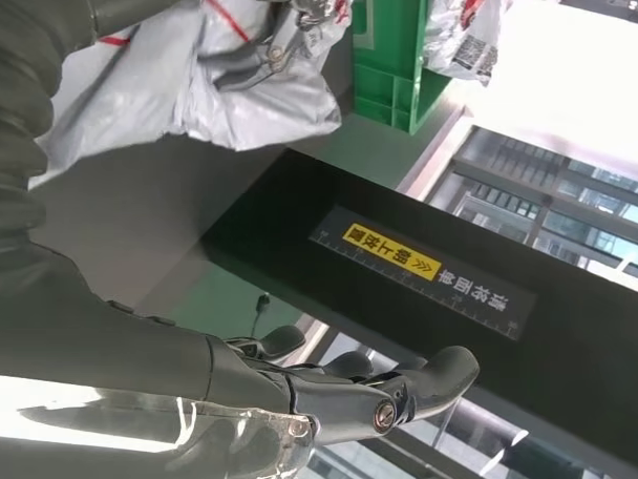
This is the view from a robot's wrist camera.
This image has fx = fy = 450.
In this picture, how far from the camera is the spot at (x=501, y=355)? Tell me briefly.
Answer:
From where the picture was taken, the spot at (x=501, y=355) is about 310mm away.
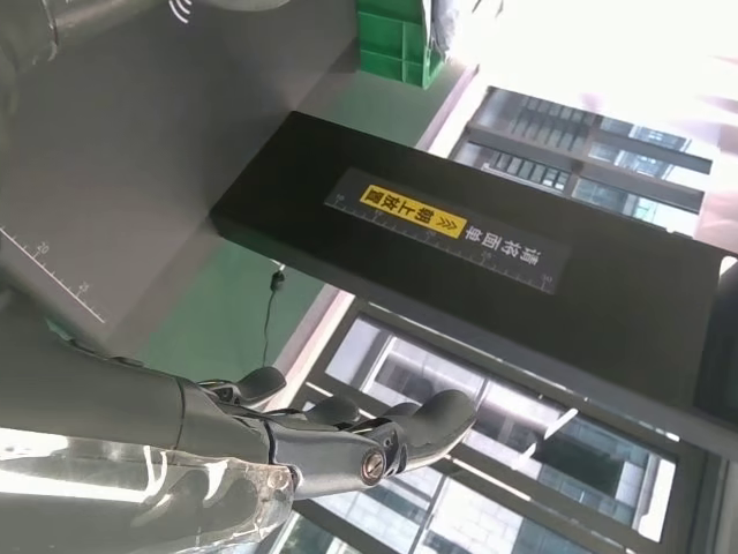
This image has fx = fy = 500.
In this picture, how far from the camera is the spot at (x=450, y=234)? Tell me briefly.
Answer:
From where the picture was taken, the spot at (x=450, y=234) is about 382mm away.
